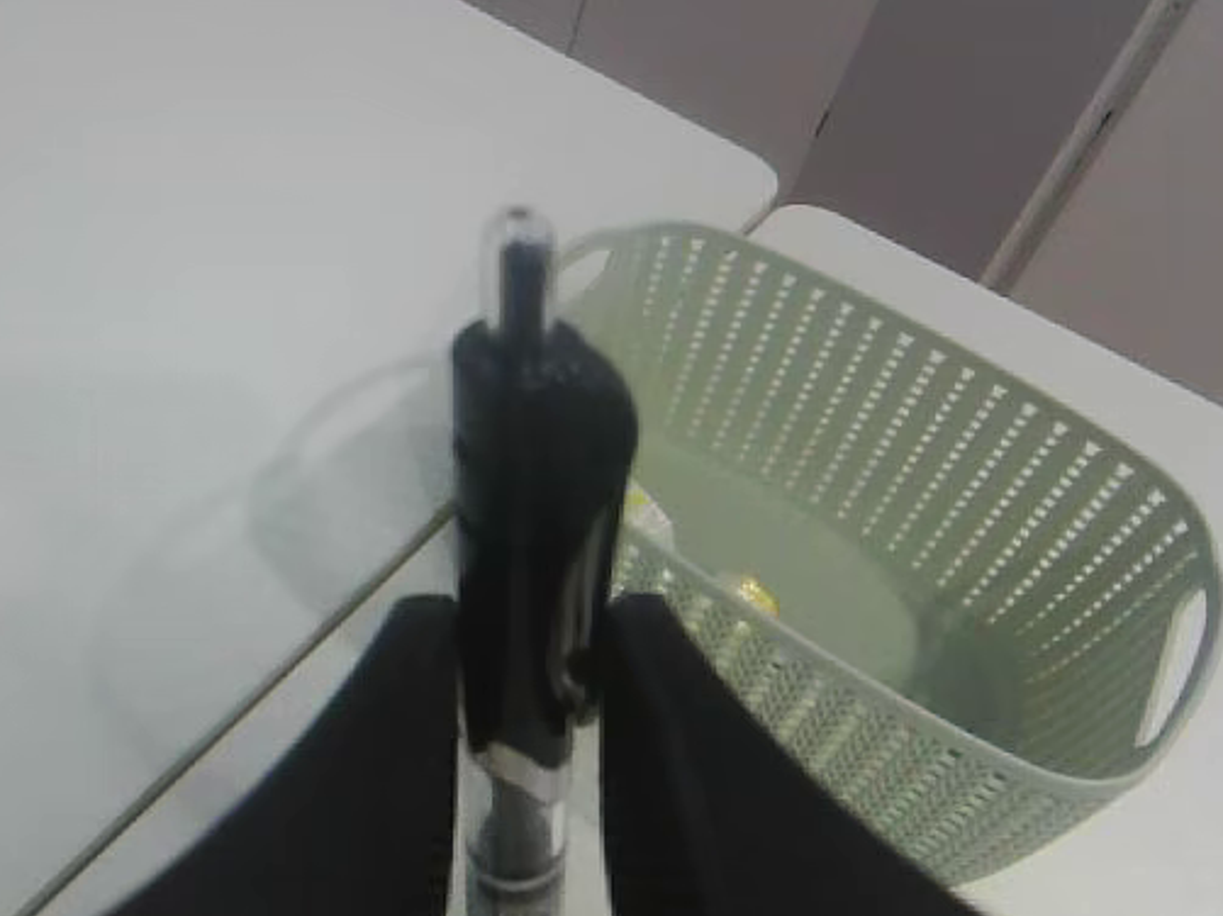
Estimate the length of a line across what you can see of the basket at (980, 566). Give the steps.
Actual span ≈ 21.8 cm
Edges: (572, 305), (1155, 758)
Span in pixels = √((1155 − 572)² + (758 − 305)²) = 738 px
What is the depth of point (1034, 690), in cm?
40.6
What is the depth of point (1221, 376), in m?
1.347
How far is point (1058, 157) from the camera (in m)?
1.328
